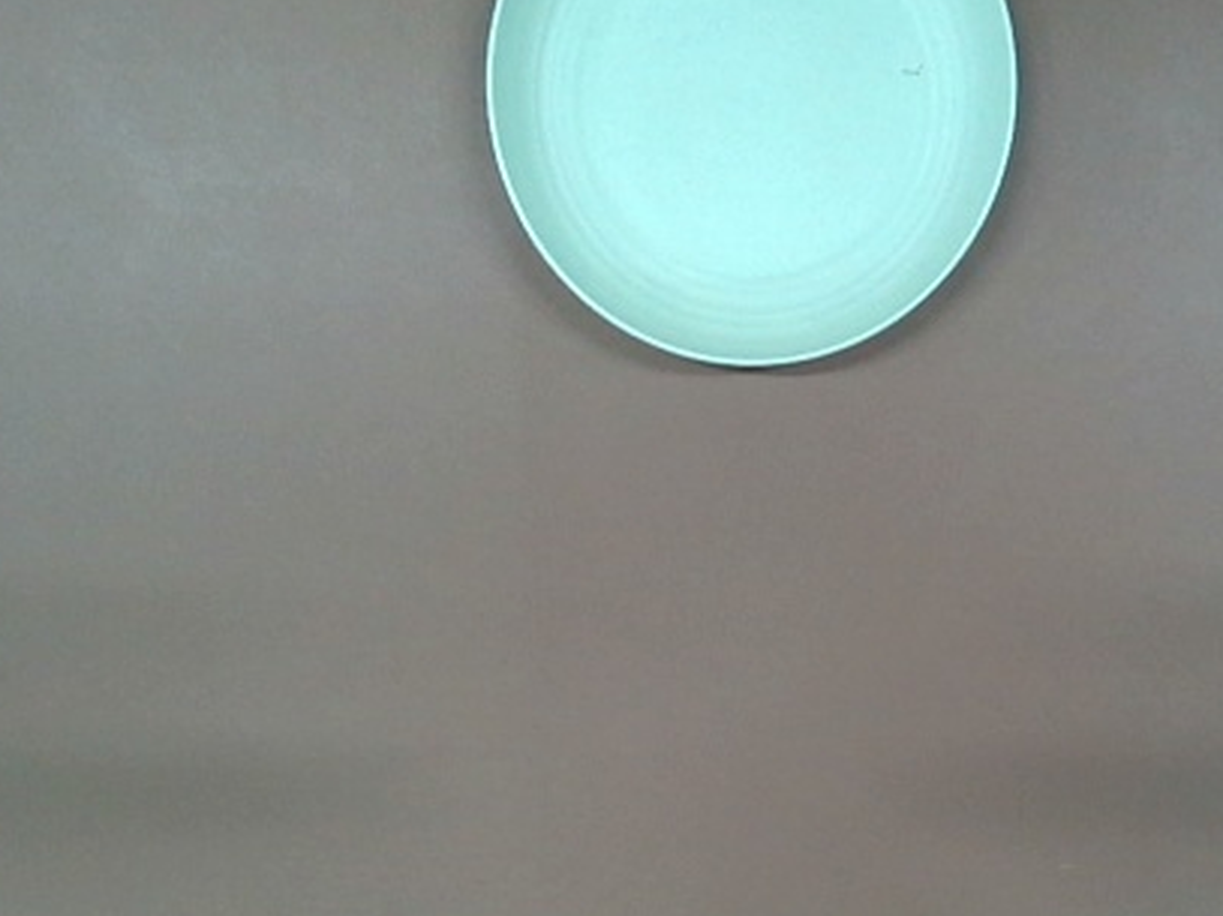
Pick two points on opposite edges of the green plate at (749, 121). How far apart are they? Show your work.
Real size: about 22.5 cm
Opposite edges: (491, 130), (1014, 130)
Apparent size = 1014 - 491 = 523 px
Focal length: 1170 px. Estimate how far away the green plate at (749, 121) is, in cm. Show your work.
Distance from the camera = focal length * real size / apparent size = 1170 * 22.5 / 523 = 50.3 cm
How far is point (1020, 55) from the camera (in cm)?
50.0
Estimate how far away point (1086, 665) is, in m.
0.558
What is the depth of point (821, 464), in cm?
54.3
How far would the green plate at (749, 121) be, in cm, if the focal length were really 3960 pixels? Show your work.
Distance from the camera = focal length * real size / apparent size = 3960 * 22.5 / 523 = 170.4 cm
